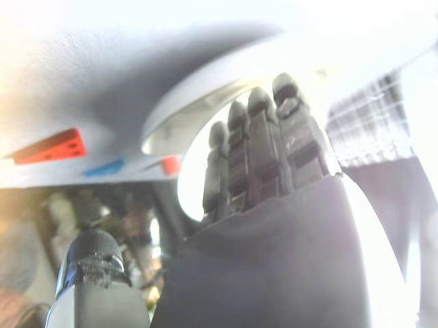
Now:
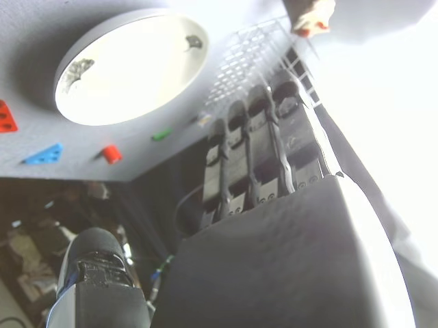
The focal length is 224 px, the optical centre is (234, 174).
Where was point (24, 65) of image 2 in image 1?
[112, 96]
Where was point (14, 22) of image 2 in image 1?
[114, 48]
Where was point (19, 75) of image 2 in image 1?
[103, 105]
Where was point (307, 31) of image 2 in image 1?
out of view
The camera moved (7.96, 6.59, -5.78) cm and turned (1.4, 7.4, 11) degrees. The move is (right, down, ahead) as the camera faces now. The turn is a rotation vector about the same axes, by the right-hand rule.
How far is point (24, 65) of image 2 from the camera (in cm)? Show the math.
In image 1: (112, 96)
Lens distortion: too large to triangulate
Depth by eye ≈ 19.2 cm
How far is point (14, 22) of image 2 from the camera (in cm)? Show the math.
In image 1: (114, 48)
Lens distortion: too large to triangulate
Depth by eye ≈ 15.5 cm
